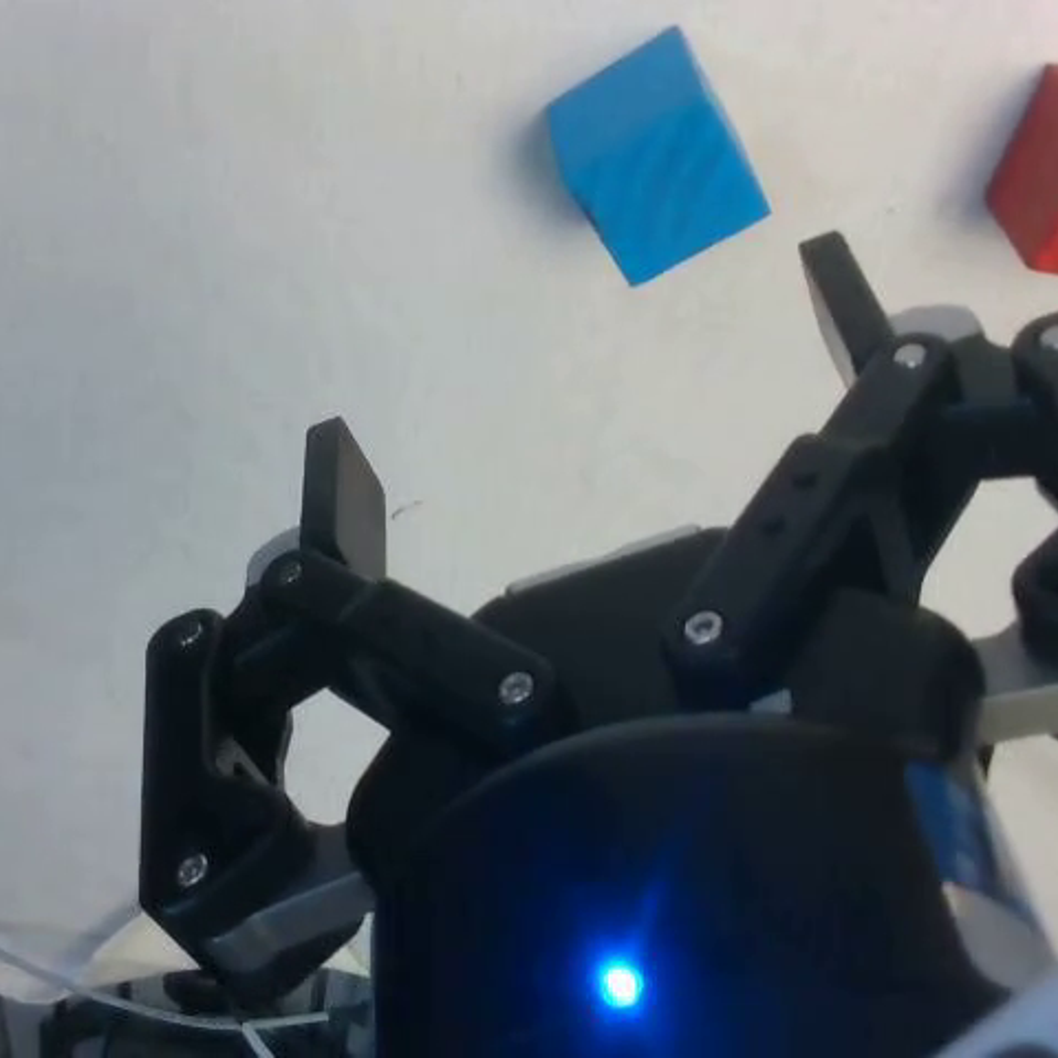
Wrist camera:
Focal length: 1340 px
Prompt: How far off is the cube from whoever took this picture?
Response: Its depth is about 408 mm.

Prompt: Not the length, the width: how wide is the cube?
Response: 50 mm, roughly.

